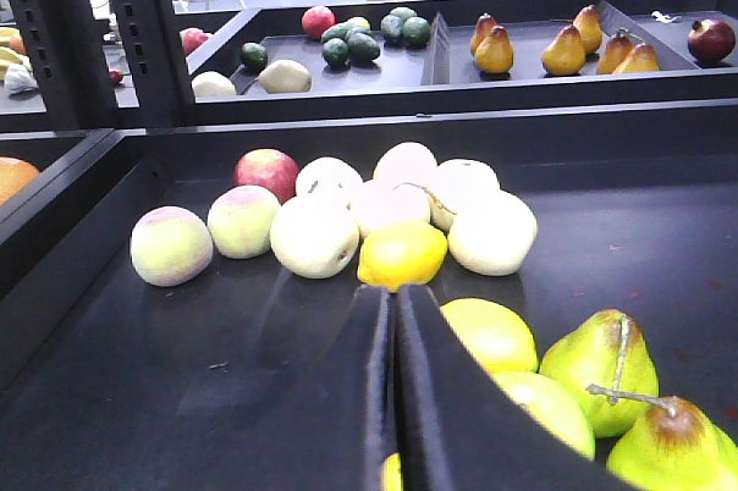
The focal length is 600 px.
How far is it, along the gripper's heading, from the fingertips to the lemon at column 406, row 252 in centimeters? Round it.
Answer: 38cm.
Is the lemon at column 406, row 252 right of the gripper or left of it?
Answer: Right.
